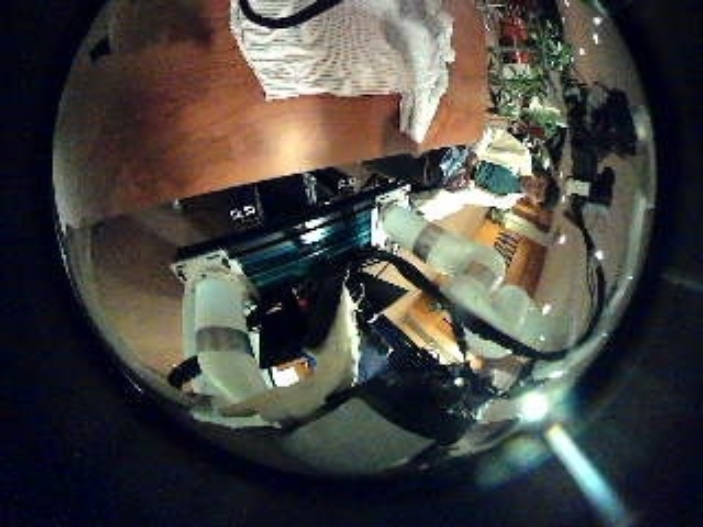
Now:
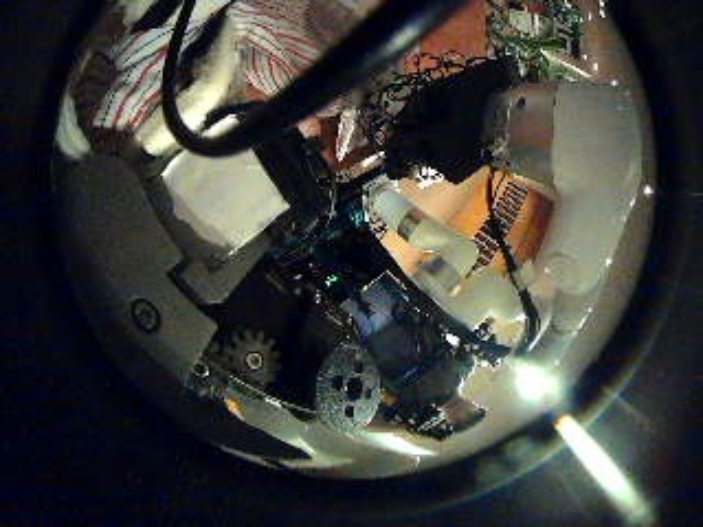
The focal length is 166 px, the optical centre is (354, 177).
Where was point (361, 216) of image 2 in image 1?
[368, 236]
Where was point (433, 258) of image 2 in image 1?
[461, 271]
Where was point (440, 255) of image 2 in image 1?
[469, 268]
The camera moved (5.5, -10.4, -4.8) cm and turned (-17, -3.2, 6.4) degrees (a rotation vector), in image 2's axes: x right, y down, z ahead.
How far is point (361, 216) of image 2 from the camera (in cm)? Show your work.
Match in image 1: (368, 236)
Lens distortion: small
Without the rotation = (368, 236) rotated by (17, 3.2, -6.4) degrees = (380, 182)
Shift in y = 182 - 216 = -34 px
Pixels from centre = 182 - 177 = 5 px
Depth = (focal length * move down - pixels from centre * move ahead) / shift = (166 * (-10.4) - 5 * (-4.8)) / (-34) = (-1726.4 - (-24)) / (-34) = -1702.4 / (-34) = 50.1 cm
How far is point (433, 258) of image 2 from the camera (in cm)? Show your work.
Match in image 1: (461, 271)
Lens distortion: too large to triangulate
Estimated depth ~ 32.3 cm
